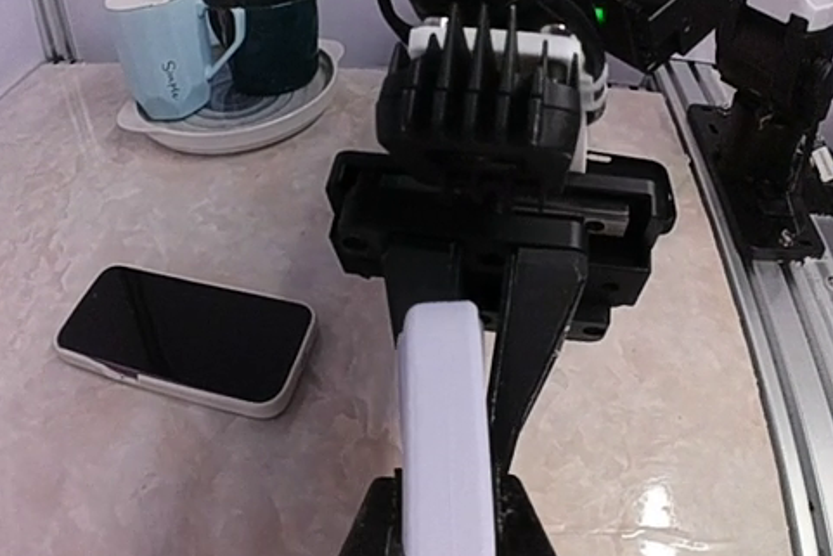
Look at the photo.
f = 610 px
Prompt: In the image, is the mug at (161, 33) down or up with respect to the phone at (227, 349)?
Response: up

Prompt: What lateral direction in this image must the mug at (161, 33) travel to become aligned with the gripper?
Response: right

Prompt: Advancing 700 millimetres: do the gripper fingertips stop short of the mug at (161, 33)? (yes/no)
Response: No.

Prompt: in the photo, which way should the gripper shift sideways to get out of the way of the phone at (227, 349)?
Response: right

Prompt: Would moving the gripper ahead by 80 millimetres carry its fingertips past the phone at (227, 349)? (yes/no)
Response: No.

